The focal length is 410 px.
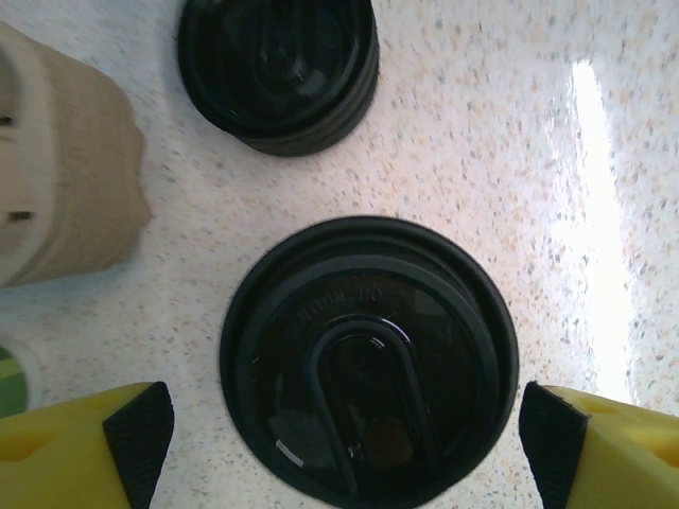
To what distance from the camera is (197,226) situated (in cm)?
24.7

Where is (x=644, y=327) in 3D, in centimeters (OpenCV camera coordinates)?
(16.2, 3.9, 21.7)

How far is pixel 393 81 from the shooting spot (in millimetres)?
225

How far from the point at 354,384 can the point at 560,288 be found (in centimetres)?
15.9

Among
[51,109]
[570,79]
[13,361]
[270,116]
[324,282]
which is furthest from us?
[13,361]

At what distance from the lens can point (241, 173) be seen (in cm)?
24.1

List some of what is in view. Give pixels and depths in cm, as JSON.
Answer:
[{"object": "takeout coffee", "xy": [368, 354], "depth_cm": 11.1}]

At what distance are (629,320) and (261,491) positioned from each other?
0.770 ft

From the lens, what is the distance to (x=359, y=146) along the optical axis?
230mm

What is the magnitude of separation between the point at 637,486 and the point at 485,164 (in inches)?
7.33

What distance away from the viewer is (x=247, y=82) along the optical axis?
0.630 feet

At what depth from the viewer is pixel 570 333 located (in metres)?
0.222

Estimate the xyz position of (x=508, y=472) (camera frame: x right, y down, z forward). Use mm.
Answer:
(96, 124, 233)

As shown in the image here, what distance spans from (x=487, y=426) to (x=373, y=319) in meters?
0.041

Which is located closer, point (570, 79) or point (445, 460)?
point (445, 460)

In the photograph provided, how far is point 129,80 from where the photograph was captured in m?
0.246

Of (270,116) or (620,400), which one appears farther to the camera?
(620,400)

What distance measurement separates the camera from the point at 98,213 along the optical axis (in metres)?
0.176
